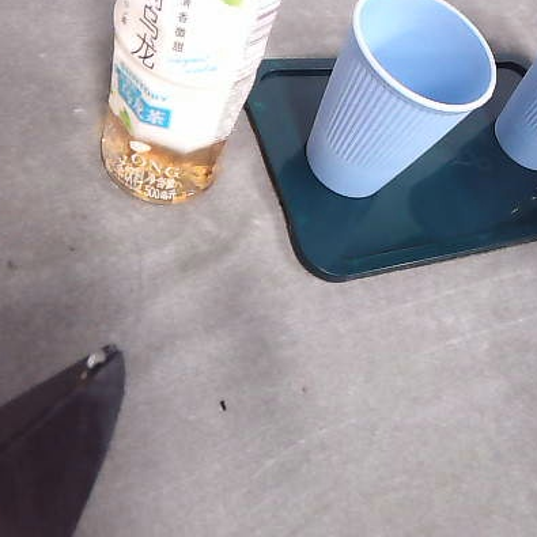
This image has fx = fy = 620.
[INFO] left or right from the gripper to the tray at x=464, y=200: right
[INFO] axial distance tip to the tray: 295 mm
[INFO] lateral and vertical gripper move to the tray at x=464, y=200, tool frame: 87 mm to the right, 70 mm down
